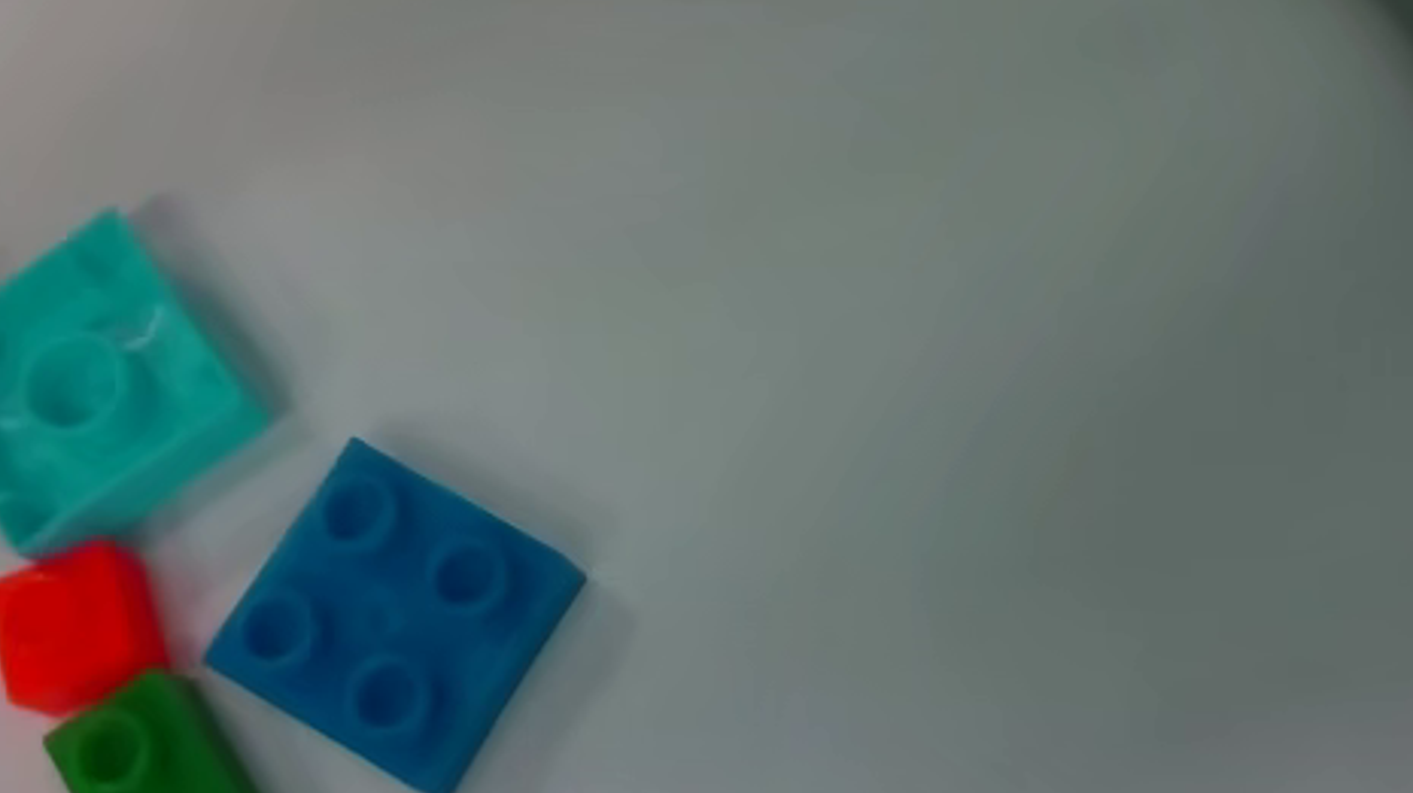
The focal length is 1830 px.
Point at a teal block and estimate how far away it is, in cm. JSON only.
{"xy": [80, 375], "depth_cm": 22.5}
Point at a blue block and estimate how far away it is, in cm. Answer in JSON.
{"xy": [399, 618], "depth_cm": 21.1}
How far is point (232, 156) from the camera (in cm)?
24.0
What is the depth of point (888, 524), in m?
0.219
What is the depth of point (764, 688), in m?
0.215
